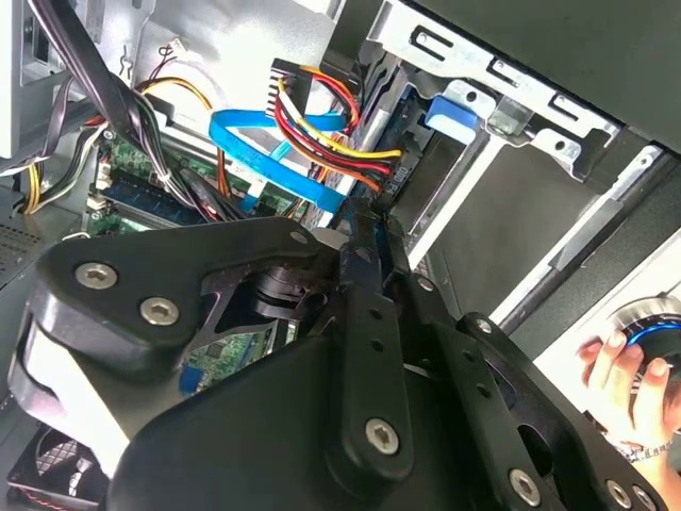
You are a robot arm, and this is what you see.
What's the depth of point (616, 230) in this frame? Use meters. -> About 0.141 m from the camera.
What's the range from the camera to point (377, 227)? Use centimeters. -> It's 15.3 cm away.
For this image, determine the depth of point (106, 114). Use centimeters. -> I'd say 18.5 cm.
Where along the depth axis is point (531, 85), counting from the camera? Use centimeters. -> Roughly 12.1 cm from the viewpoint.
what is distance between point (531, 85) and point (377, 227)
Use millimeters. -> Around 65 mm, point to point.
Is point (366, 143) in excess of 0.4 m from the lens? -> No
